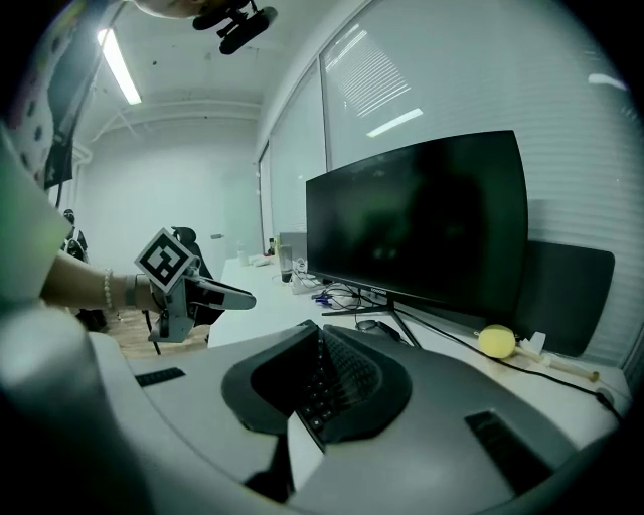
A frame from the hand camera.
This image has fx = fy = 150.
Q: The spot at (298, 260) and the spot at (205, 145): which is further from the camera?
A: The spot at (205, 145), by depth.
Q: Estimate how far from the lens the spot at (408, 142) is.
A: Estimated at 0.402m.
Q: Figure out whether the spot at (200, 168) or the spot at (375, 347) is nearer the camera.
A: The spot at (375, 347), by the look of it.
Q: So how far away from us is the spot at (321, 320) in this picture?
A: 0.447m, roughly.
